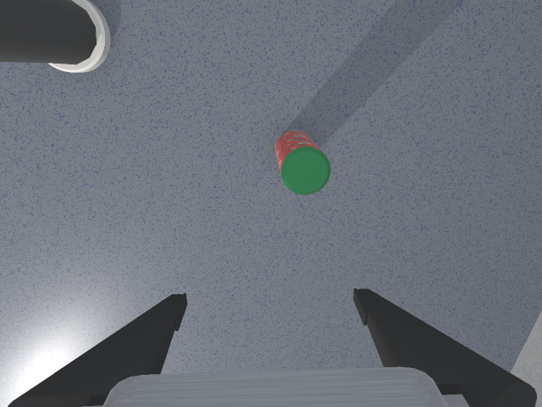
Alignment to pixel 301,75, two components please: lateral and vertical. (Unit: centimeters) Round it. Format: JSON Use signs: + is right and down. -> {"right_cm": 5, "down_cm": -8}
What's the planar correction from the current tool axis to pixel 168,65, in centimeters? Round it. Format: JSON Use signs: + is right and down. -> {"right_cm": -12, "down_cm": -9}
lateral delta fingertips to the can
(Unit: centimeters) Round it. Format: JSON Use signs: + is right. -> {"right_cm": 4}
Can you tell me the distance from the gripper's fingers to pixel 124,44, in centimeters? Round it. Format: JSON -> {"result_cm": 44}
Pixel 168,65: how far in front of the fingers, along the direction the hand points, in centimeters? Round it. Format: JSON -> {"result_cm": 39}
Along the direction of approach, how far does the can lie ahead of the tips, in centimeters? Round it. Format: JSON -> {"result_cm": 26}
